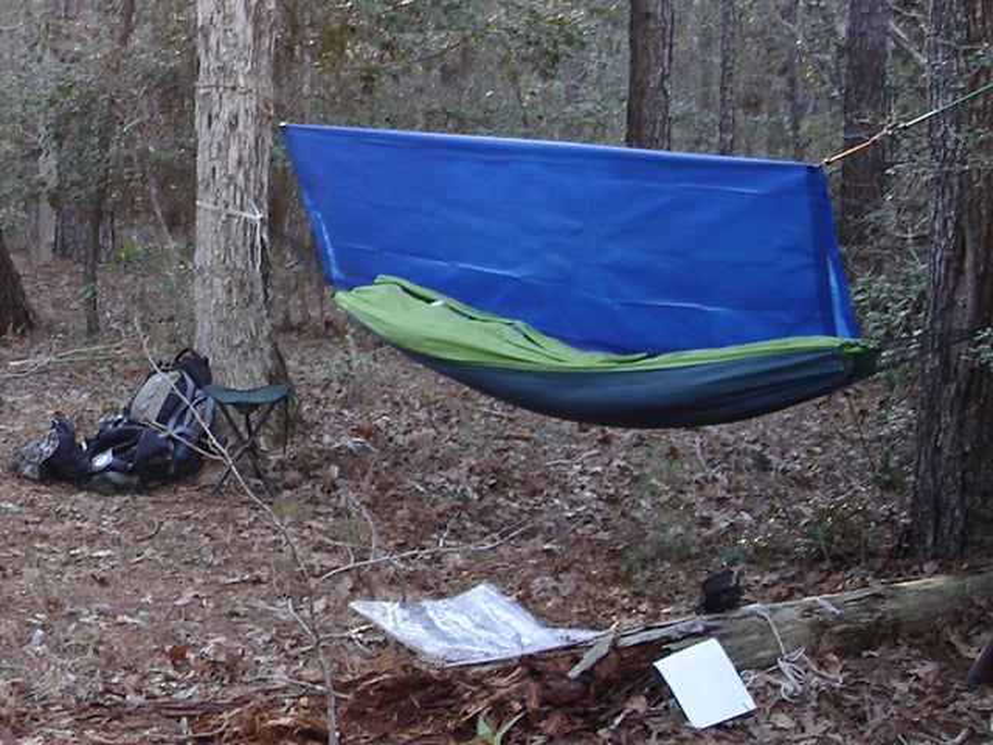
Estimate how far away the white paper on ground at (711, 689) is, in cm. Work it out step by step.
Edge pixels: (685, 648), (726, 721)
Physical size ≈ 21.1 cm
Apparent size = √((726 − 685)² + (721 − 648)²) = 84 px
Focal length ≈ 1340 px
Depth = focal length × physical size / apparent size = 1340 × 21.1 / 84 = 336.6 cm
